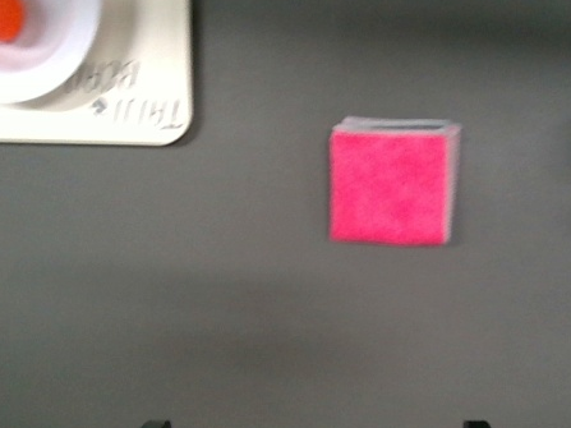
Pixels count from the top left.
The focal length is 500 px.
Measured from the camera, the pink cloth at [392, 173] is 49.4 centimeters away.
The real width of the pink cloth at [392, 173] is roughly 12.3 centimeters.
